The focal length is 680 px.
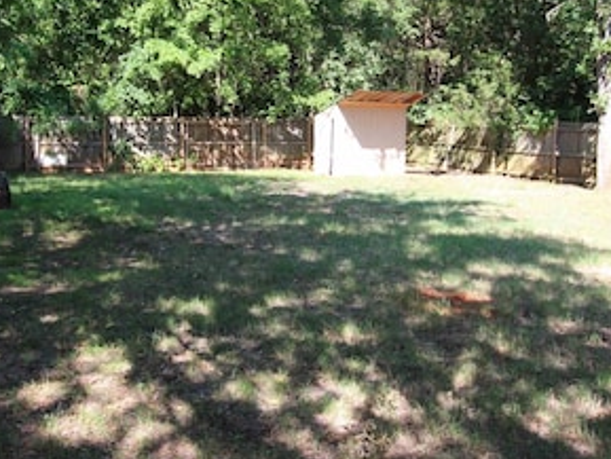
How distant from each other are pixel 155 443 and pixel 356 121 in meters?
18.3

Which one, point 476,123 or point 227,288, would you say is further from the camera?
point 476,123

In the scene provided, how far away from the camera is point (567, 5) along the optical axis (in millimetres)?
17168

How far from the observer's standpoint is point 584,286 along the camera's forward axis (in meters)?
6.08

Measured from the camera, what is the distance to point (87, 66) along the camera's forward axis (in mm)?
21122

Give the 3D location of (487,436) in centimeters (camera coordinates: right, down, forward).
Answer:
(87, 98, 323)

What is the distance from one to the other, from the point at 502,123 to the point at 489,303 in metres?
16.1

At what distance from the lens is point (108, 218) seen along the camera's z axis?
9.74 meters

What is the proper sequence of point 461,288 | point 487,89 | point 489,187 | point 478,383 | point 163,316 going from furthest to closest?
point 487,89
point 489,187
point 461,288
point 163,316
point 478,383

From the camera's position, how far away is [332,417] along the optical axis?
11.3 ft

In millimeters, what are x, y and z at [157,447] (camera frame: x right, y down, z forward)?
(-660, 971, 3119)

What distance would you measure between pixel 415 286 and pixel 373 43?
60.0ft

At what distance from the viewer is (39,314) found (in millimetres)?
5034

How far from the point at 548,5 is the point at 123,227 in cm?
1658

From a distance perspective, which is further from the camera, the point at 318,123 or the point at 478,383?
the point at 318,123

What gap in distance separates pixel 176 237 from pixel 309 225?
2036 millimetres

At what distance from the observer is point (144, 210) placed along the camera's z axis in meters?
10.8

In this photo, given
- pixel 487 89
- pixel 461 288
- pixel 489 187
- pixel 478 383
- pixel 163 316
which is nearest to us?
pixel 478 383

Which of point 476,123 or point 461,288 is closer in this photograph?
point 461,288

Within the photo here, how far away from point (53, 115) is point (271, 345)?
17363mm

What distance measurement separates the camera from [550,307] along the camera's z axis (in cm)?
537

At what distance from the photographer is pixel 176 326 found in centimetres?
481

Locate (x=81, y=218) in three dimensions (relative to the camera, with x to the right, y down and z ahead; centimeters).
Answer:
(-315, -17, 966)
